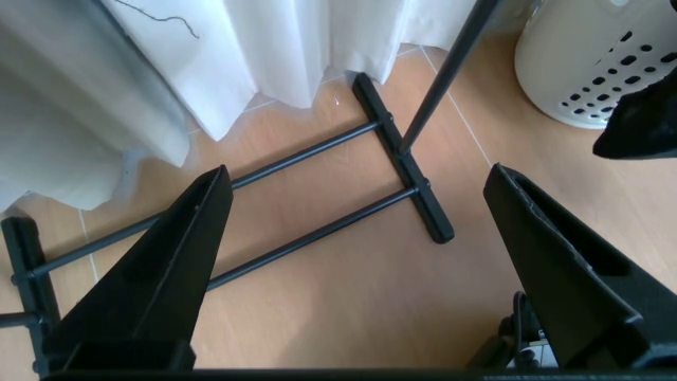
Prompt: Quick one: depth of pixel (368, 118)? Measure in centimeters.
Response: That's 76.9 centimeters.

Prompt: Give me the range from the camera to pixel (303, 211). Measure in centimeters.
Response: Approximately 71.4 centimeters.

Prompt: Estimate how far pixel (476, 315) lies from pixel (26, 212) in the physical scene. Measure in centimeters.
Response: approx 94.3 centimeters

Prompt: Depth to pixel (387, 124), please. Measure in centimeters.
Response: 74.2 centimeters, roughly.

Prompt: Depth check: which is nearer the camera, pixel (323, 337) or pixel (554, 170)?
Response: Pixel (323, 337), by the look of it.

